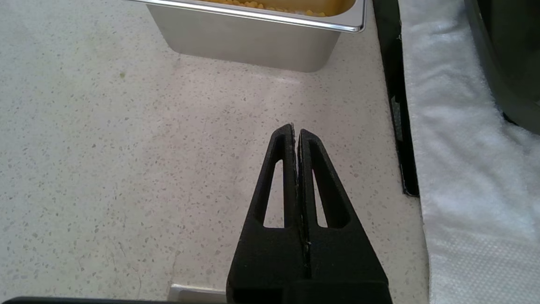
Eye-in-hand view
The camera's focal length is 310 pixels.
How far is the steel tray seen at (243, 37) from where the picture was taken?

Roughly 28.9 cm

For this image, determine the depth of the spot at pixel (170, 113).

Roughly 30.2 cm

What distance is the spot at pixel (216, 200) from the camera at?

Roughly 27.0 cm

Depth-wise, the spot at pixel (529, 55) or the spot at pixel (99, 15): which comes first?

The spot at pixel (529, 55)

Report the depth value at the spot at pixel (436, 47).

Roughly 33.5 cm

